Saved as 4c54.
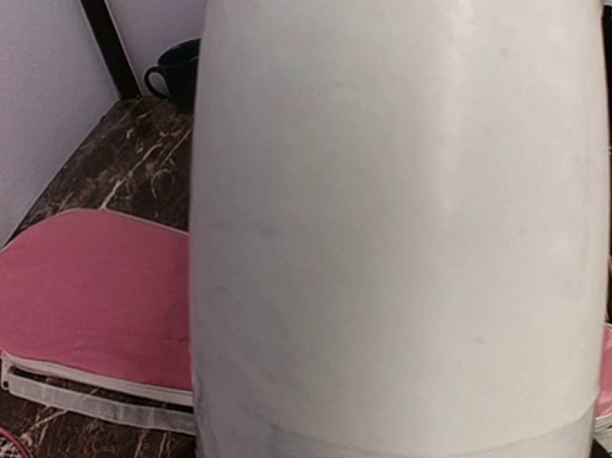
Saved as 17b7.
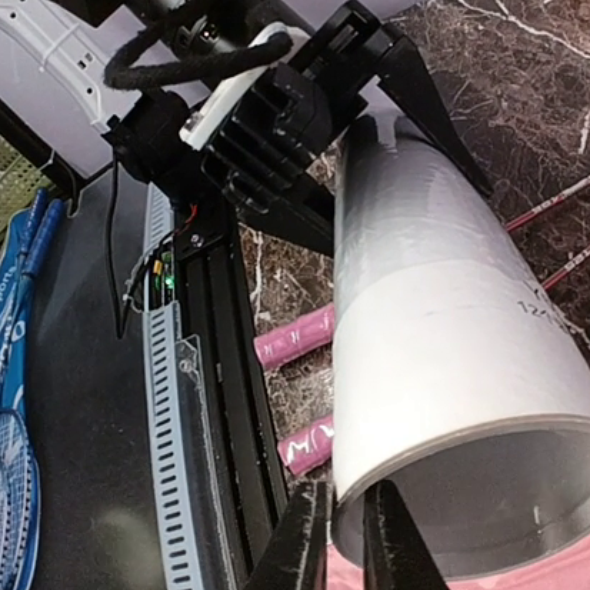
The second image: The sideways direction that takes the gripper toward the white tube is right.
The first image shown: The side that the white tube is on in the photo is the right.
